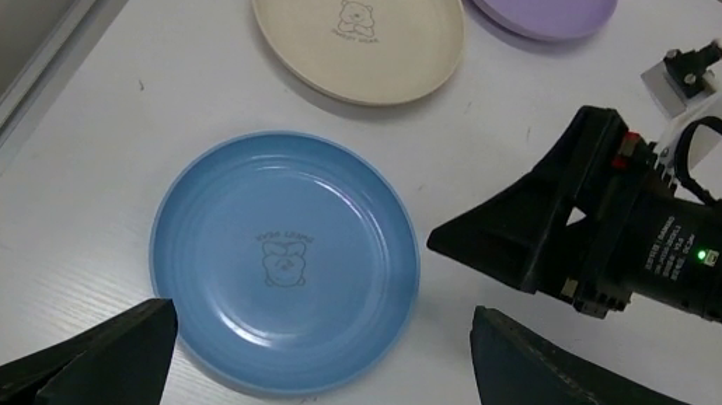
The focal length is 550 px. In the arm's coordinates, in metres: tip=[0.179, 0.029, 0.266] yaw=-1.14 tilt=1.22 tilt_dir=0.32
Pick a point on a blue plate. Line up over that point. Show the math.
Blue plate: pixel (283, 255)
Spot straight below the gripper: (237, 387)
Offset right in the image ≈ 0.029 m
Offset up in the image ≈ 0.099 m
Image right, in the arm's axes = (cos(yaw), sin(yaw)) = (cos(-1.14), sin(-1.14)) = (0.418, -0.909)
Image up, in the arm's axes = (-sin(yaw), cos(yaw)) = (0.909, 0.418)
Move = offset right × image right + offset up × image up = 0.029 × (0.418, -0.909) + 0.099 × (0.909, 0.418) = (0.102, 0.015) m
New position = tip + move = (0.179, 0.029) + (0.102, 0.015) = (0.281, 0.044) m
Length of the move = √(0.102² + 0.015²) = 0.103 m
Lined up before moving (within 0.02 m)? 0.103 ≥ 0.02, so no
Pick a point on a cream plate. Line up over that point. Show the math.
Cream plate: pixel (359, 11)
Spot straight below the gripper: (237, 387)
Offset right in the image ≈ 0.089 m
Offset up in the image ≈ 0.341 m
Image right, in the arm's axes = (cos(yaw), sin(yaw)) = (cos(-1.14), sin(-1.14)) = (0.418, -0.909)
Image up, in the arm's axes = (-sin(yaw), cos(yaw)) = (0.909, 0.418)
Move = offset right × image right + offset up × image up = 0.089 × (0.418, -0.909) + 0.341 × (0.909, 0.418) = (0.347, 0.062) m
New position = tip + move = (0.179, 0.029) + (0.347, 0.062) = (0.526, 0.091) m
Length of the move = √(0.347² + 0.062²) = 0.352 m
Lined up before moving (within 0.02 m)? 0.352 ≥ 0.02, so no
